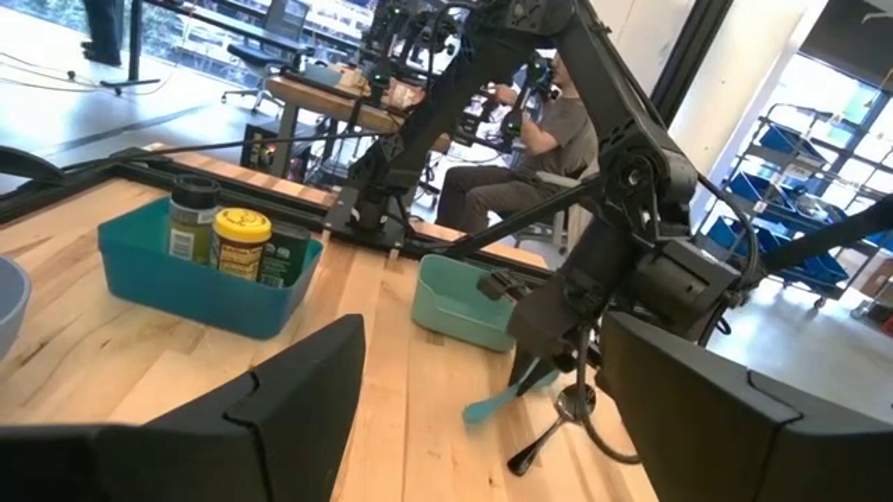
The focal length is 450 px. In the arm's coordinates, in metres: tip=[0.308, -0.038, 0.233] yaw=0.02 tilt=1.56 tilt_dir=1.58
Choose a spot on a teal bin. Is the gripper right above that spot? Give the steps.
Teal bin: at (156, 279)
Going straight down, the gripper lands: below the image
Offset right in the image ≈ -0.234 m
Offset up in the image ≈ 0.287 m
Image right, in the arm's axes = (cos(yaw), sin(yaw)) = (cos(0.02), sin(0.02)) = (1.000, 0.020)
Image up, in the arm's axes = (-sin(yaw), cos(yaw)) = (-0.020, 1.000)
Move = offset right * image right + offset up * image up = -0.234 * (1.000, 0.020) + 0.287 * (-0.020, 1.000) = (-0.240, 0.282) m
New position = tip + move = (0.308, -0.038) + (-0.240, 0.282) = (0.068, 0.244) m
Length of the move = sqrt((-0.240)^2 + 0.282^2) = 0.370 m
Lined up (within 0.02 m)? 0.370 >= 0.02, so no
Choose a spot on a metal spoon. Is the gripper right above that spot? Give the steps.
Metal spoon: at (522, 465)
Going straight down, the gripper lands: below the image
Offset right in the image ≈ 0.135 m
Offset up in the image ≈ 0.219 m
Image right, in the arm's axes = (cos(yaw), sin(yaw)) = (cos(0.02), sin(0.02)) = (1.000, 0.020)
Image up, in the arm's axes = (-sin(yaw), cos(yaw)) = (-0.020, 1.000)
Move = offset right * image right + offset up * image up = 0.135 * (1.000, 0.020) + 0.219 * (-0.020, 1.000) = (0.131, 0.222) m
New position = tip + move = (0.308, -0.038) + (0.131, 0.222) = (0.439, 0.184) m
Length of the move = sqrt(0.131^2 + 0.222^2) = 0.258 m
Lined up (within 0.02 m)? 0.258 >= 0.02, so no
